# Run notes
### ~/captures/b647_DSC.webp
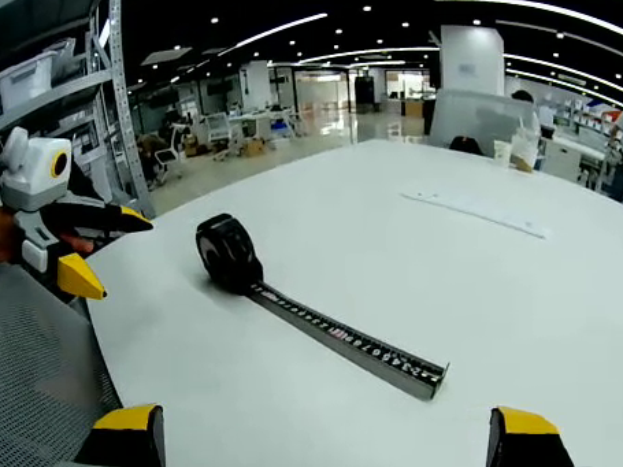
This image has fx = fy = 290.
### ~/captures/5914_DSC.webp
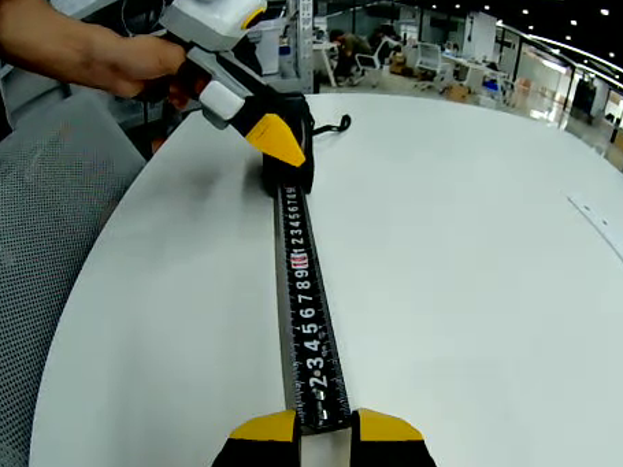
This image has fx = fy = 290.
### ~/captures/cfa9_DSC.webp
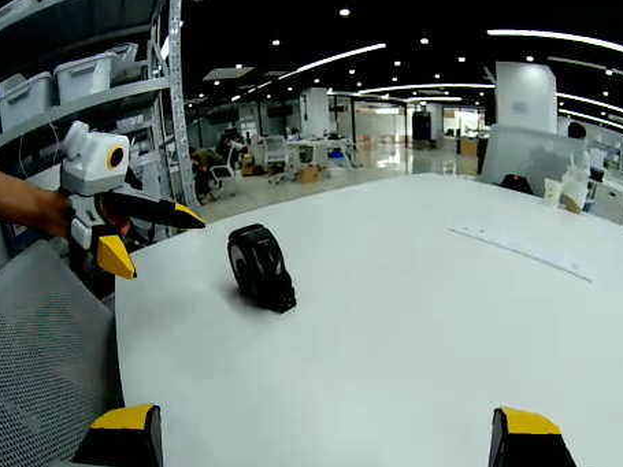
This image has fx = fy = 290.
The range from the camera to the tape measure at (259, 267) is 313 millimetres.
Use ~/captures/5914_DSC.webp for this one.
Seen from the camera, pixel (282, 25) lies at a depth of 963 millimetres.
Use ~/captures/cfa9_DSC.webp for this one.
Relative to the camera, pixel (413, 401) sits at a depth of 183 millimetres.
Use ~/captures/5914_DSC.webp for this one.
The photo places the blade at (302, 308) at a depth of 149 millimetres.
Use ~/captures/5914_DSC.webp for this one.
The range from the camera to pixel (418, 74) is 3808 millimetres.
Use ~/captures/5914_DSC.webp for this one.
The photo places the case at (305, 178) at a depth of 250 millimetres.
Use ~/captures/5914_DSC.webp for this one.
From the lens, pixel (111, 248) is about 219 millimetres away.
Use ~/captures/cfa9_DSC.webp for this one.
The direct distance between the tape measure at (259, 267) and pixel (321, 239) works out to 210 millimetres.
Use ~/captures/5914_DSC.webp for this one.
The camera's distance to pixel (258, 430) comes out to 77 millimetres.
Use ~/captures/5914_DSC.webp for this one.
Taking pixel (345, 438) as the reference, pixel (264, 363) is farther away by 33 millimetres.
